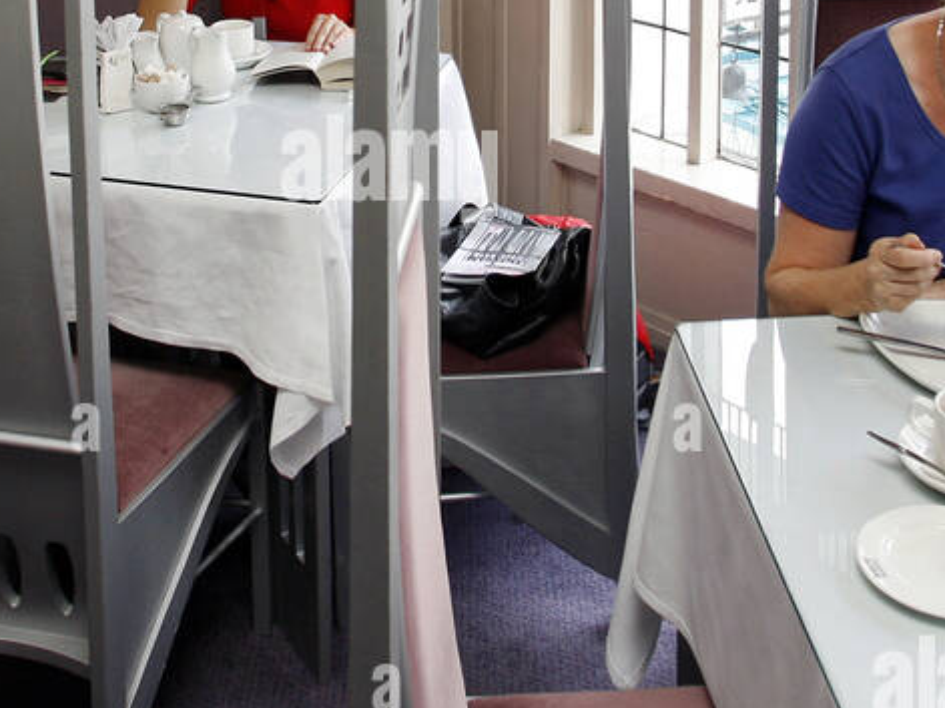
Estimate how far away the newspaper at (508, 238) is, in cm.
337.0
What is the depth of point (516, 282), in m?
3.238
